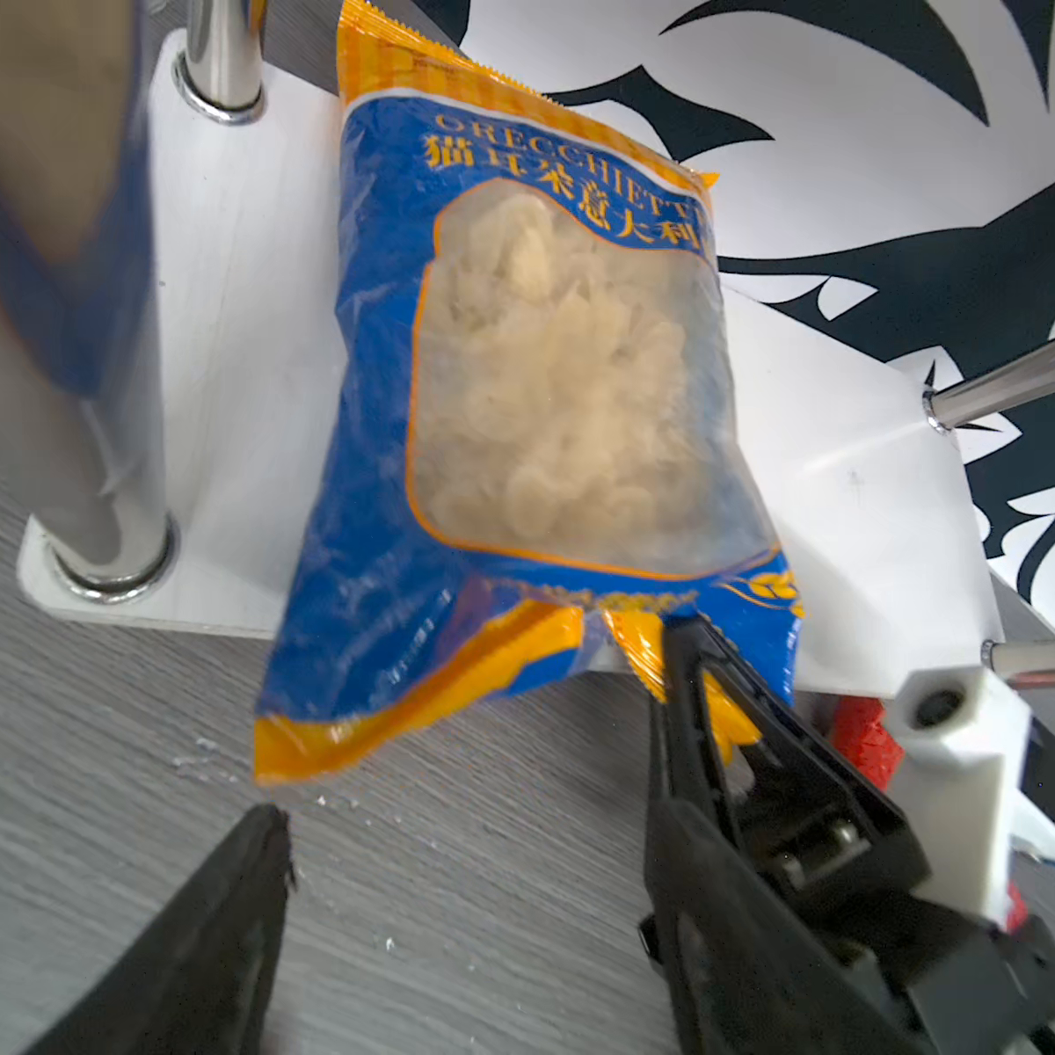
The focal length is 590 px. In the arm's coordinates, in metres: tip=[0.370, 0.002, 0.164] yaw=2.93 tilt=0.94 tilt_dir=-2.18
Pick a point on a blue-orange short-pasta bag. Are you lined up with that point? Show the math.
Blue-orange short-pasta bag: at (534, 411)
Spot straight below the gripper: (274, 792)
Gap right in the picture ≈ 0.047 m
Gap up in the picture ≈ 0.106 m
Picture right, in the arm's axes = (cos(yaw), sin(yaw)) = (cos(2.93), sin(2.93)) = (-0.978, 0.210)
Picture up, in the arm's axes = (-sin(yaw), cos(yaw)) = (-0.210, -0.978)
Move = gap right × picture right + gap up × picture up = 0.047 × (-0.978, 0.210) + 0.106 × (-0.210, -0.978) = (-0.068, -0.094) m
New position = tip + move = (0.370, 0.002) + (-0.068, -0.094) = (0.302, -0.092) m
Distance to move = √((-0.068)² + (-0.094)²) = 0.116 m
Lined up (within 0.02 m)? 0.116 ≥ 0.02, so no
